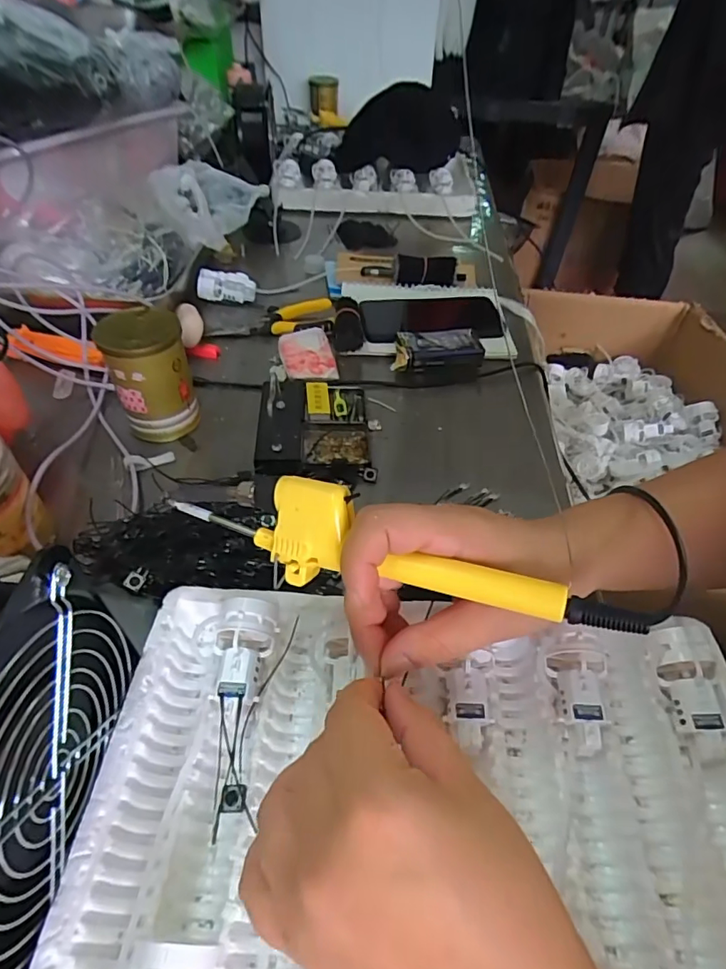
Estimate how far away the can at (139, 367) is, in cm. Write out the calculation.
Opposite edges: (129, 309), (172, 441)
Actual size parallel to the image plane ≈ 12.3 cm
Size in pixels = √((172 - 129)² + (441 - 309)²) = 139 px
Focal length ≈ 520 px
Distance from the camera = focal length × actual size / size in pixels = 520 × 12.3 / 139 = 46.0 cm
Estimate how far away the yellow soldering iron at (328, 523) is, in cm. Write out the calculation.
Opposite edges: (171, 502), (647, 629)
Actual size parallel to the image plane ≈ 23.5 cm
Size in pixels = √((647 - 171)² + (629 - 502)²) = 493 px
Distance from the camera = focal length × actual size / size in pixels = 520 × 23.5 / 493 = 24.8 cm
